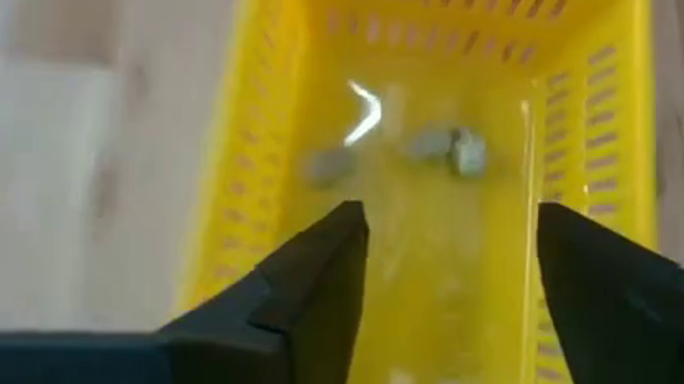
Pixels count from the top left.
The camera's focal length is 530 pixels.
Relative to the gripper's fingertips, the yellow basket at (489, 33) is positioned 0.7 inches to the right, 1.0 inches up and 3.5 inches forward.
